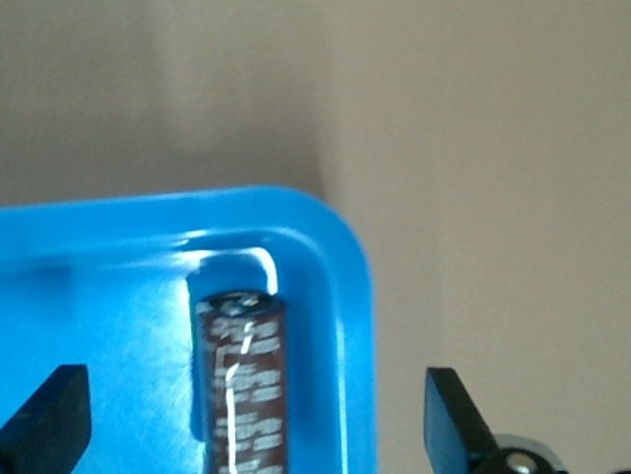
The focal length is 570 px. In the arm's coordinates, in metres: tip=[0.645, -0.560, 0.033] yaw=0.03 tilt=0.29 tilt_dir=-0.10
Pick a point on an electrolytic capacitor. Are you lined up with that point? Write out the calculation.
Electrolytic capacitor: at (246, 392)
Going straight down, the gripper lands at: (250, 383)
Error right in the image ≈ -0.001 m
Error up in the image ≈ -0.003 m
Image right, in the arm's axes = (cos(yaw), sin(yaw)) = (cos(0.03), sin(0.03)) = (1.000, 0.030)
Image up, in the arm's axes = (-sin(yaw), cos(yaw)) = (-0.030, 1.000)
Move = error right × image right + error up × image up = -0.001 × (1.000, 0.030) + (-0.003) × (-0.030, 1.000) = (-0.001, -0.003) m
Target = tip + move = (0.645, -0.560) + (-0.001, -0.003) = (0.644, -0.563) m
Distance to move = √((-0.001)² + (-0.003)²) = 0.003 m
Lined up (within 0.02 m)? 0.003 < 0.02, so yes
